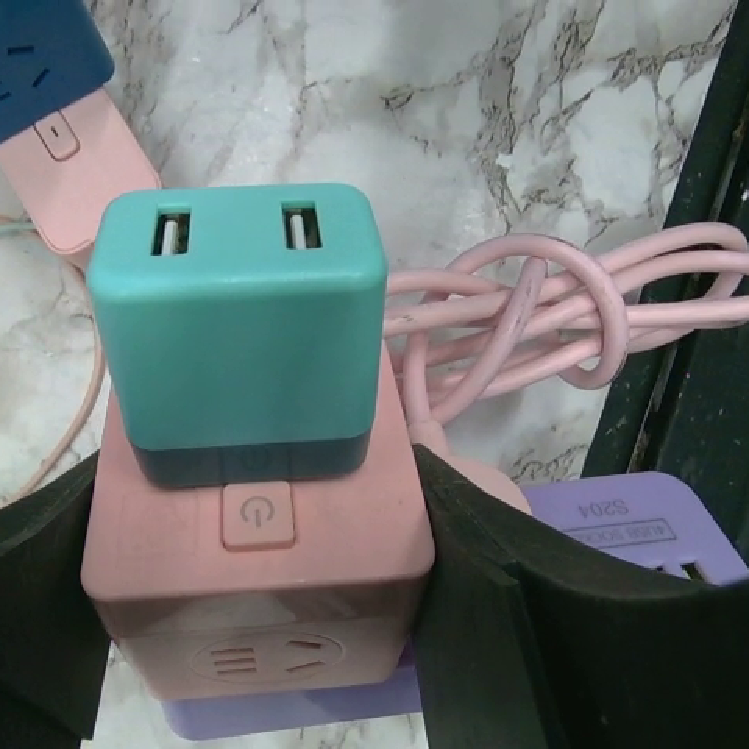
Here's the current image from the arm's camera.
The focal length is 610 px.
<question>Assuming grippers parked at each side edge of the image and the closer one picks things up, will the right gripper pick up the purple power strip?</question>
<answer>yes</answer>
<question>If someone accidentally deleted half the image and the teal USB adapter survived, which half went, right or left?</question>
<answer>right</answer>
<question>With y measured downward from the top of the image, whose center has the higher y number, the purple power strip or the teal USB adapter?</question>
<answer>the purple power strip</answer>
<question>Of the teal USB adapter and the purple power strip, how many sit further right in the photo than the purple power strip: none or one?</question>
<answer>none</answer>
